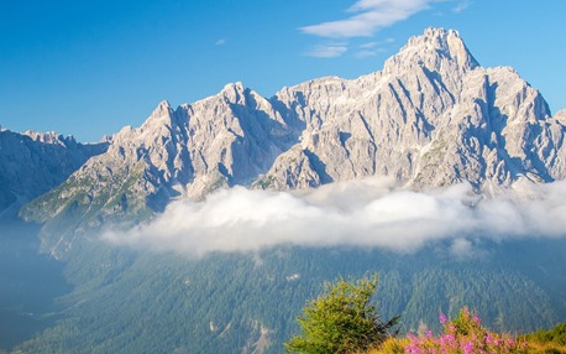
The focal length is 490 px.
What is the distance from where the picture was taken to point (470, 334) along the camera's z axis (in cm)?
1009

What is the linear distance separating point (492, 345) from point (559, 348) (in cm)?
1279

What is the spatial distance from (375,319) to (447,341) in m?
20.8

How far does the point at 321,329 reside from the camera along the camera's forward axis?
1115 inches

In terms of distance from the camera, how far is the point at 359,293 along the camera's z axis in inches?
1209

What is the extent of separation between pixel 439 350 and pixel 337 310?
20.3 meters

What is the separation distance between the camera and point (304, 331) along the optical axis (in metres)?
30.5

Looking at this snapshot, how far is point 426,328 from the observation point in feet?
38.4

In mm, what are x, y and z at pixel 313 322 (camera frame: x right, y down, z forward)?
(1841, 8930, 29259)

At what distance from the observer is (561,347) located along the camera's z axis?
20.1m

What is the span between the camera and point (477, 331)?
1009 cm

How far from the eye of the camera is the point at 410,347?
10.7 metres

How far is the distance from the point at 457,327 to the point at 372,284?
21.1 metres

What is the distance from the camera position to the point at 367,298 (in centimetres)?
3100

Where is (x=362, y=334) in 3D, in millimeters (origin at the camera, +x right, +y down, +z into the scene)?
(4488, 8951, 27098)

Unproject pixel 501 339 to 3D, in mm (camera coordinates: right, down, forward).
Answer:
(4367, 3284, 9726)
